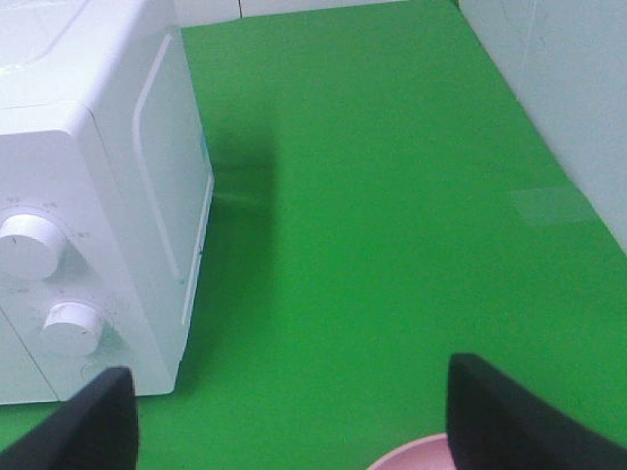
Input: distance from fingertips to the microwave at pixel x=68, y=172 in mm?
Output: 204 millimetres.
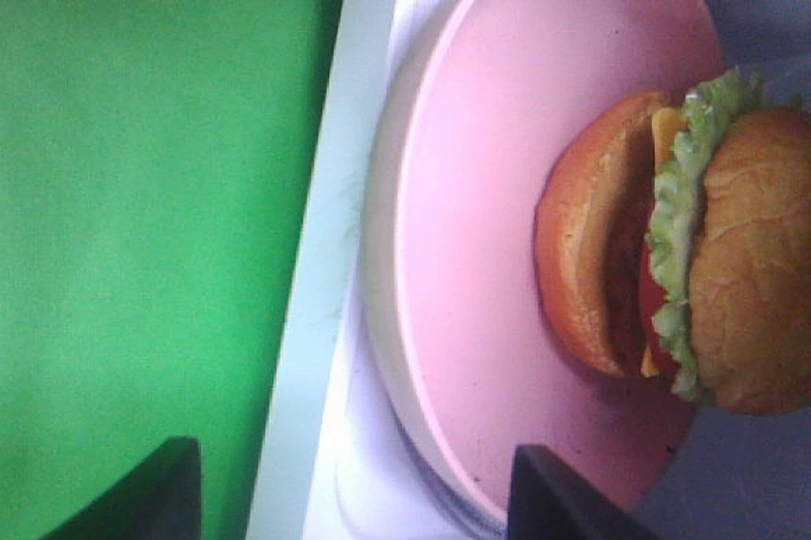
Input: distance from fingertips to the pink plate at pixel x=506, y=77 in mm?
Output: 156 millimetres.
